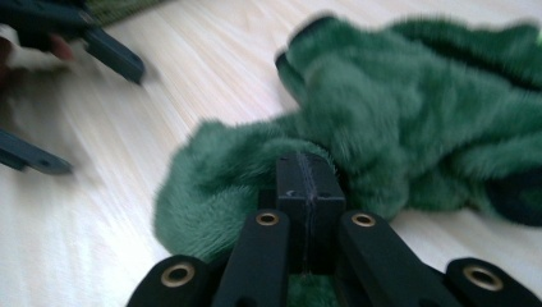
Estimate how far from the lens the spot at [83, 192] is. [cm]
Looks like 16.9 cm.
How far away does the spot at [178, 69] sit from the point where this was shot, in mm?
Approximately 218 mm.
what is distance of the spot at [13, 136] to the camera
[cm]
About 14.9 cm from the camera.
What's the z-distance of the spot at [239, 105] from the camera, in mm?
Approximately 194 mm.
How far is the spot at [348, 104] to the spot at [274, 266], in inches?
Around 3.2 in, point to point.
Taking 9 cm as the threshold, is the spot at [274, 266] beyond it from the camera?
no
